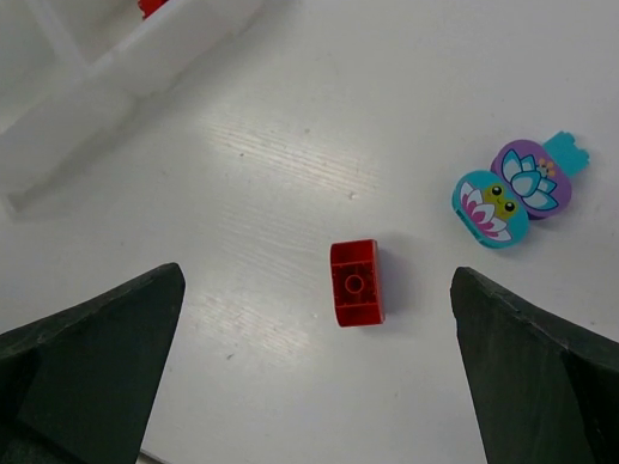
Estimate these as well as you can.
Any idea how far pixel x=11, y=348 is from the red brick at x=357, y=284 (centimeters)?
27
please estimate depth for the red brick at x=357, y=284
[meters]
0.34
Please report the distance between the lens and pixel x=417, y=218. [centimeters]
39
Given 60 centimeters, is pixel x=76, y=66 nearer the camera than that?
Yes.
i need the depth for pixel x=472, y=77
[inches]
15
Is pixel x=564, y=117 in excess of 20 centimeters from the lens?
Yes.
